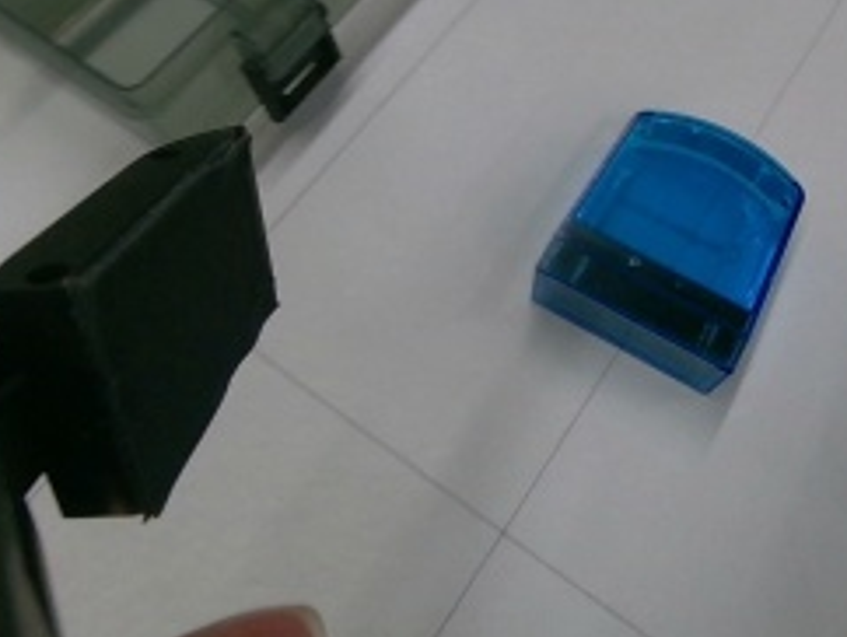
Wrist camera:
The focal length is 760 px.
- Teleop here, how wide is the small translucent blue plastic case @ (659, 267) so I can set the jaws (millimeters)? Leave out the unit.
= 49
- depth of the small translucent blue plastic case @ (659, 267)
Use millimeters. Leave out the unit.
= 178
